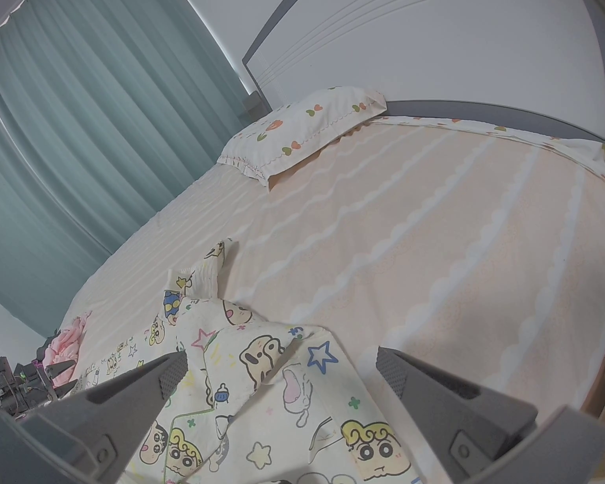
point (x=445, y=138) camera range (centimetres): 30.5
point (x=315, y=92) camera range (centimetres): 51.1
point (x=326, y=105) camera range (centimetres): 46.3
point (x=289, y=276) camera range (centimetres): 23.3
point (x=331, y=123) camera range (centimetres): 47.0
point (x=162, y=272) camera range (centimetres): 40.3
